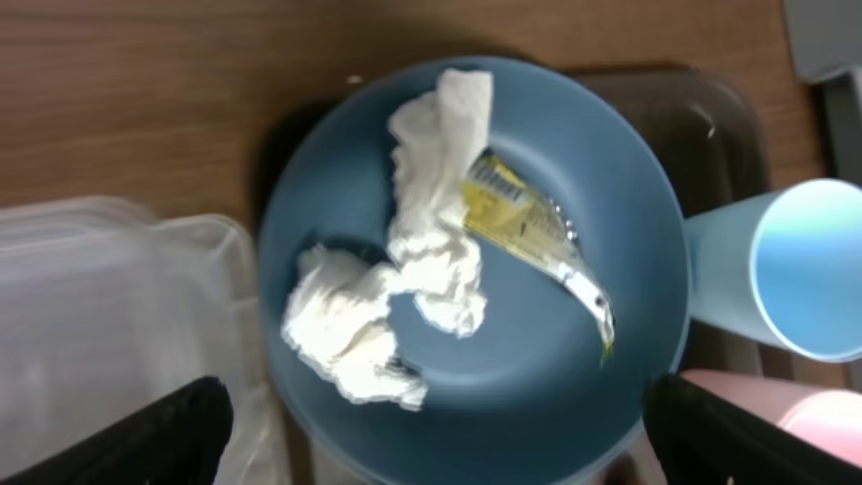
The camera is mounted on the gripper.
The sideways correction needed to align the end effector with the dark blue plate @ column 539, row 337 is 0.060m to the right.
The approach depth from the fingertips to the yellow-green wrapper is about 0.121m.
To bring the tool in line with the yellow-green wrapper, nudge it right.
Counting only the direction the gripper points, the dark blue plate is ahead of the jaw tips by 0.127m.
